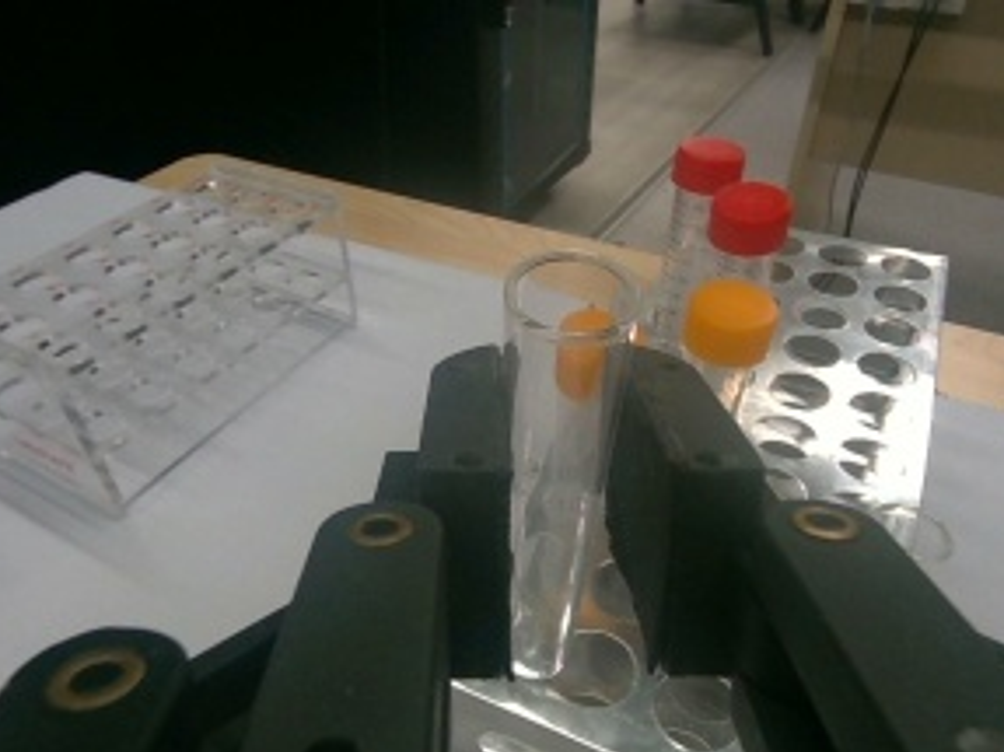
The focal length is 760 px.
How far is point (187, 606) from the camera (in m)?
0.27
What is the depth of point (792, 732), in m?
0.07
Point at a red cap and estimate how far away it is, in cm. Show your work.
Position in the image: (732, 194)
Opposite edges: (710, 213), (790, 225)
Size in pixels = √((790 − 710)² + (225 − 213)²) = 81 px
Physical size ≈ 2.1 cm
Depth = focal length × physical size / size in pixels = 760 × 2.1 / 81 = 19.7 cm
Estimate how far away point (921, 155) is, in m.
1.30
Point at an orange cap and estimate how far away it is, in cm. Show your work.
Position in the image: (729, 320)
Opposite edges: (688, 310), (771, 338)
Size in pixels = √((771 − 688)² + (338 − 310)²) = 88 px
Physical size ≈ 2.0 cm
Depth = focal length × physical size / size in pixels = 760 × 2.0 / 88 = 17.3 cm
